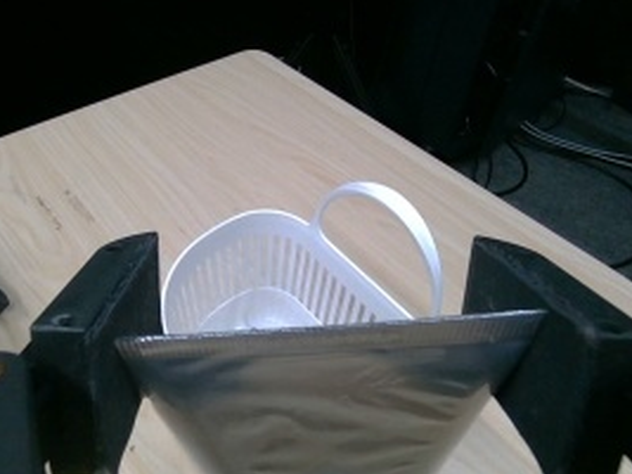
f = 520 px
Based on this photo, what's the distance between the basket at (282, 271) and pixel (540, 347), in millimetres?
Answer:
271 millimetres
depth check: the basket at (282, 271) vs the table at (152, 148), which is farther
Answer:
the table
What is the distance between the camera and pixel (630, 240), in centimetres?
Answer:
144.9 centimetres
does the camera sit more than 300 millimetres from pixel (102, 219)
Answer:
yep
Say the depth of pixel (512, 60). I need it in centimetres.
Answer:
137.3 centimetres
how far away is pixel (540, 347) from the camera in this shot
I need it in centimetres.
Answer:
7.9 centimetres
